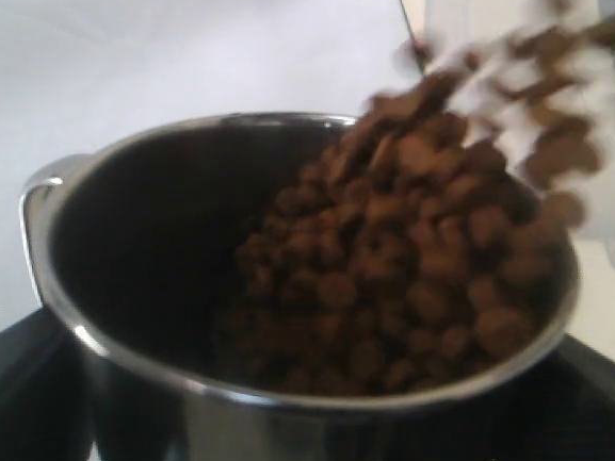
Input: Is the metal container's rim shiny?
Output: Yes, the rim is shiny.
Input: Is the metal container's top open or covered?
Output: open at the top
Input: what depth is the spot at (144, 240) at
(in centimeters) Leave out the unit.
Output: 12.7
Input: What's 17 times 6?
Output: It's 102
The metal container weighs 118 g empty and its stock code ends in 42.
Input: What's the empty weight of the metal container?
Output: The metal container weighs 118 g empty.
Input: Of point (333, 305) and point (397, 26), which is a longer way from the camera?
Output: point (397, 26)
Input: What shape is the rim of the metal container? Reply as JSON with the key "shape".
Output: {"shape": "round"}
